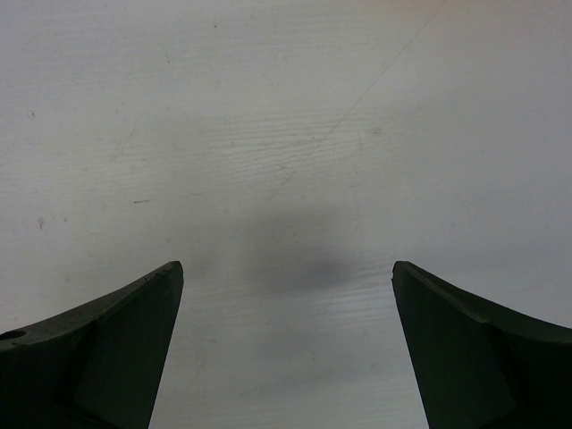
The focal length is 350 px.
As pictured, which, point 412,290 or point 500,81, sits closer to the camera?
point 412,290

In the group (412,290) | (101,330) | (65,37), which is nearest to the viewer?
(101,330)

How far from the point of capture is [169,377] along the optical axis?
22.0cm

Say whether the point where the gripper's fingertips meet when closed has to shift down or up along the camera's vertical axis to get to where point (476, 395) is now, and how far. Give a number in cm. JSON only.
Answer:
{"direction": "down", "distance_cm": 2.4}

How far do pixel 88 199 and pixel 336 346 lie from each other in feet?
0.577

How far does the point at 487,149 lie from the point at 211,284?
0.613 ft

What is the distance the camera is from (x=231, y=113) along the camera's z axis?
0.676ft

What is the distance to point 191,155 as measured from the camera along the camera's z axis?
208mm

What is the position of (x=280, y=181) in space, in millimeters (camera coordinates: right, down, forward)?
(-8, -23, 210)

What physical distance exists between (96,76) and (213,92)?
68mm

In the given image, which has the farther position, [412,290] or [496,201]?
[496,201]

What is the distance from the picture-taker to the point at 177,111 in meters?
0.205

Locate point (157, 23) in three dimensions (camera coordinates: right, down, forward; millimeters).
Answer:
(-77, -112, 199)

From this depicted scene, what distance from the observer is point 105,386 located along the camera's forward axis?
0.282 feet

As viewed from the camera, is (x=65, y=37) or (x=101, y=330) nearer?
(x=101, y=330)

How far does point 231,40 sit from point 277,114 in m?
0.049

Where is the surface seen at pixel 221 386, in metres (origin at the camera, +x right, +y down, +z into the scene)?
(-0.046, 0.105, 0.222)

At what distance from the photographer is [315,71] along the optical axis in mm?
204

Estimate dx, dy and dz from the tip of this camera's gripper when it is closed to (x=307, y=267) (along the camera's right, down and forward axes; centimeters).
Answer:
(1.0, 1.1, 6.6)

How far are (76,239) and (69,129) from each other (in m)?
0.065

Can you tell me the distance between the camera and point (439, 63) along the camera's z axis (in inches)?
8.05

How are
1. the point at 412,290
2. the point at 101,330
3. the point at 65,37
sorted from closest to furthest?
the point at 101,330, the point at 412,290, the point at 65,37

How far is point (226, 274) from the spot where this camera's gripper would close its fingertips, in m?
0.078

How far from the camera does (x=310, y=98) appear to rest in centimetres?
20.6

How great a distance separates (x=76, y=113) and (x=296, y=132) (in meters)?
0.130

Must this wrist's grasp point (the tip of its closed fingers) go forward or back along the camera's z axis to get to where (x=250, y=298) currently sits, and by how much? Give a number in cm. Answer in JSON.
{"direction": "forward", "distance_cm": 6.7}

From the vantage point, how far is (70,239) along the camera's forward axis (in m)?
0.211
